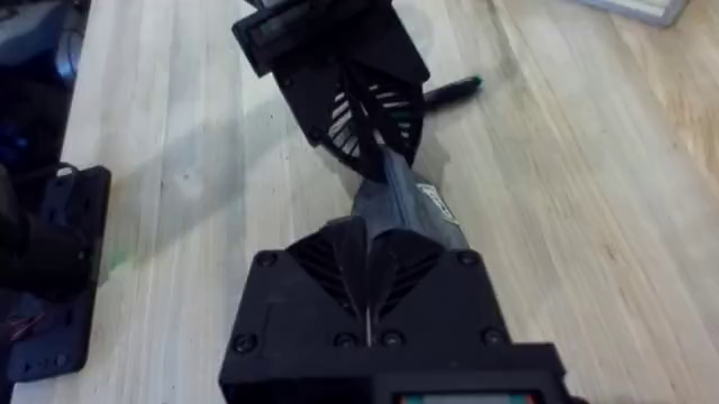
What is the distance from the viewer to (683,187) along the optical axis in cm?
30.3

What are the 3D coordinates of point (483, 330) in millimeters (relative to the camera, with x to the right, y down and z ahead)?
(33, 37, 113)

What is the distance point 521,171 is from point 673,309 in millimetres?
138

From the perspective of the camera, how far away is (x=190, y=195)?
0.401m

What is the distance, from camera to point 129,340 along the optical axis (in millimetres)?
352

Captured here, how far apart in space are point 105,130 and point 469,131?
1.311ft

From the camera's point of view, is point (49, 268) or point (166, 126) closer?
point (49, 268)

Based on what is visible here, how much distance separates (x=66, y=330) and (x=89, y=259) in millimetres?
64

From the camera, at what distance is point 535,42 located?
38.4cm

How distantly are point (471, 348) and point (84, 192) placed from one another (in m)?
0.444

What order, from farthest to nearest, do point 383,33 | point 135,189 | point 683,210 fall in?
point 135,189 → point 683,210 → point 383,33

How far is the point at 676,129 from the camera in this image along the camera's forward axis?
321 mm

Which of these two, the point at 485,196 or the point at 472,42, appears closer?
the point at 485,196

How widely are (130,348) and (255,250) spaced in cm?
13.2

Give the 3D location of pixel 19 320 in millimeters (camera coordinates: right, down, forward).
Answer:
(-311, 112, 370)

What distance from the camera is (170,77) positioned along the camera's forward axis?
0.477 metres

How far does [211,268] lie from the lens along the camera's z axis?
363 millimetres

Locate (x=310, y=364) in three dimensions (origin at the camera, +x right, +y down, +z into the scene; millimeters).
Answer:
(-13, 41, 99)

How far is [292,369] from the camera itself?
0.321 ft

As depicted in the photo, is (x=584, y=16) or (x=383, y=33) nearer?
(x=383, y=33)

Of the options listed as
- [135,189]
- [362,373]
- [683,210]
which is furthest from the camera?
[135,189]

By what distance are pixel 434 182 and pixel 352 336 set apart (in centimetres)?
24.9

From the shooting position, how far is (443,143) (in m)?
0.362
